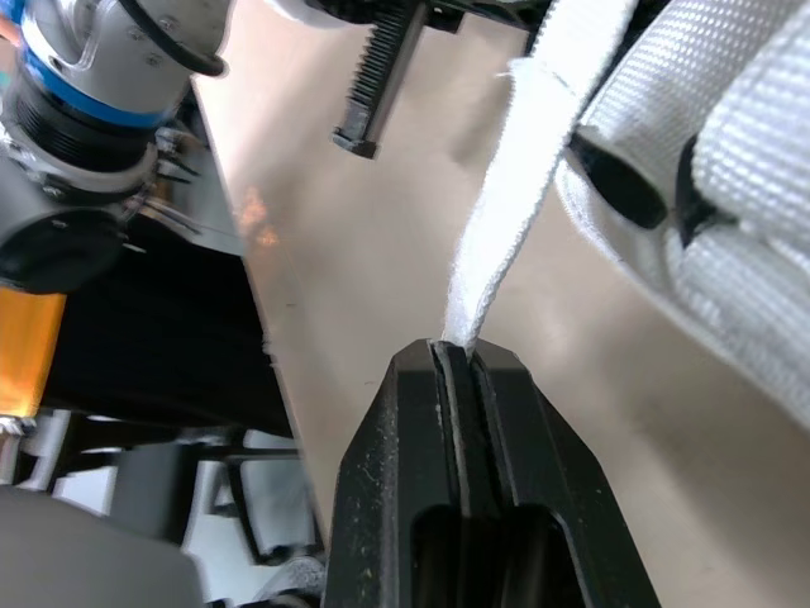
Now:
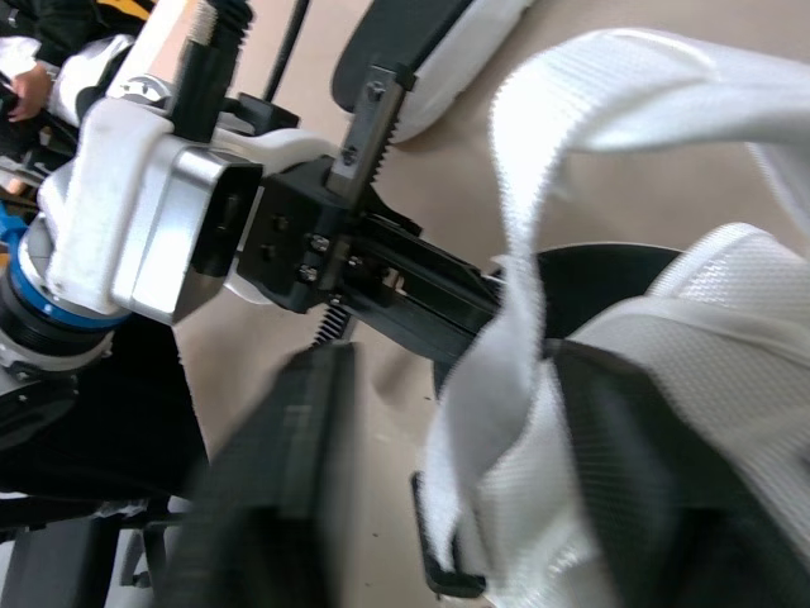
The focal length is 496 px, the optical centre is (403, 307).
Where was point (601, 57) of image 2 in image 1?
out of view
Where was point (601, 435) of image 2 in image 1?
on the gripper
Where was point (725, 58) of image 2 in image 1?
out of view
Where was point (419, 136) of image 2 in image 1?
out of view
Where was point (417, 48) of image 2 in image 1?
out of view
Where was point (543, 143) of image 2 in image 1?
out of view
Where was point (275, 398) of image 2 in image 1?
on the gripper
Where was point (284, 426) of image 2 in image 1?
on the gripper
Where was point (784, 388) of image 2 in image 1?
out of view
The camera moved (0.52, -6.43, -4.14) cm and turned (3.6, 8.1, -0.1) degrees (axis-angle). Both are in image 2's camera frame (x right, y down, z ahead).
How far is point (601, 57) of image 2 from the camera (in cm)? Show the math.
Same point in image 1: out of view, so can't triangulate
Depth by eye ≈ 7.9 cm
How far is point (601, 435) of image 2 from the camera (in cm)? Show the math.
Same point in image 1: it moves with the camera, so can't triangulate
Depth by eye ≈ 7.2 cm
